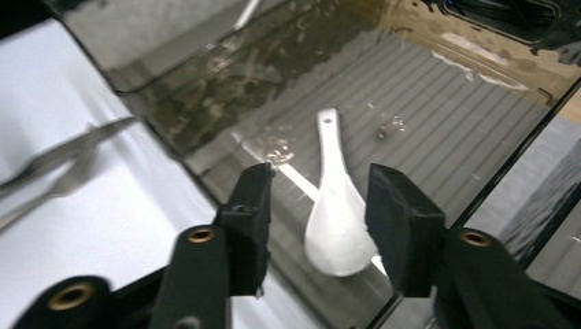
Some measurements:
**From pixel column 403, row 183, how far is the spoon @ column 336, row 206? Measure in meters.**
0.10 m

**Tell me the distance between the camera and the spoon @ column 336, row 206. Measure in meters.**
0.19 m

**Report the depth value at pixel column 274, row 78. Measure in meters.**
0.24 m

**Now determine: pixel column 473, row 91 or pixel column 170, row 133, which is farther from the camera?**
Pixel column 473, row 91

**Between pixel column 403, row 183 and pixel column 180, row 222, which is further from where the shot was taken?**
Pixel column 180, row 222

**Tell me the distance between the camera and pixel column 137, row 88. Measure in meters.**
0.18 m

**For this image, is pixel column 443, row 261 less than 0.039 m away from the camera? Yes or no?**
No

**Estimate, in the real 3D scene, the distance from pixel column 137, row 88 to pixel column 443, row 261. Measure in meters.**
0.18 m

